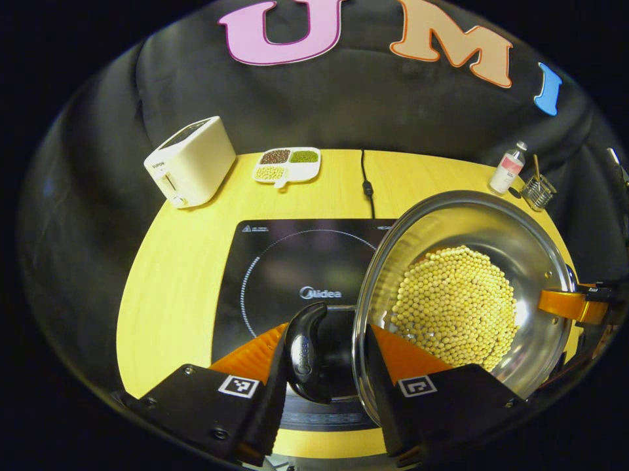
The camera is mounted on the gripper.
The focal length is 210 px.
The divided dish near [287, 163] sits 472 millimetres from the camera.
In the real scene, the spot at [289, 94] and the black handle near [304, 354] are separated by 538 millimetres, point to point.
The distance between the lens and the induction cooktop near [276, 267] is 263 millimetres.
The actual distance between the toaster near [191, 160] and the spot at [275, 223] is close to 227 millimetres.
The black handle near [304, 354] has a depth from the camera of 106 millimetres.
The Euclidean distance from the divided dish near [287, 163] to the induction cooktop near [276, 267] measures 320 millimetres.
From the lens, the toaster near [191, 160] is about 326 millimetres away.
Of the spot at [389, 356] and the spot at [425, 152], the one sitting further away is the spot at [425, 152].
